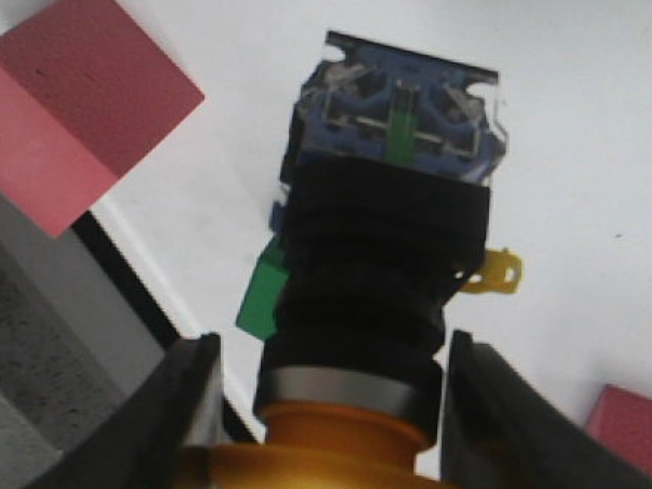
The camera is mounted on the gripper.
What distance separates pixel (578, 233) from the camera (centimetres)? Roughly 26.0 centimetres from the viewpoint.
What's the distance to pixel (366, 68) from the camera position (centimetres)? Approximately 12.3 centimetres.
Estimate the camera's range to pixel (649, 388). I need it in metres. Somewhere near 0.298 metres.
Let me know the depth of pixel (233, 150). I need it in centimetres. Around 30.1 centimetres.
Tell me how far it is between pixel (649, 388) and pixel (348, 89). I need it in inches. The distance is about 9.2 inches.
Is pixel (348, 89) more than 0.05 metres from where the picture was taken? yes
